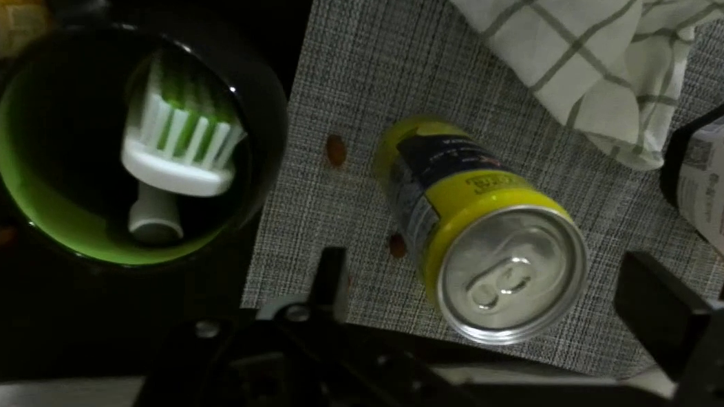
<question>Estimate the distance between the camera and the spot at (31, 204).
a. 815 mm
b. 88 mm
c. 388 mm
d. 185 mm</question>
<answer>d</answer>
<question>Estimate the distance between the camera and the spot at (68, 207).
a. 560 mm
b. 333 mm
c. 197 mm
d. 944 mm</question>
<answer>c</answer>
<question>Estimate the distance between the camera and the spot at (705, 31).
a. 96 mm
b. 167 mm
c. 290 mm</question>
<answer>c</answer>
<question>Estimate the distance between the camera and the spot at (635, 43).
a. 574 mm
b. 135 mm
c. 279 mm</question>
<answer>c</answer>
<question>Estimate the distance between the camera and the spot at (346, 126).
a. 288 mm
b. 142 mm
c. 410 mm
d. 202 mm</question>
<answer>a</answer>
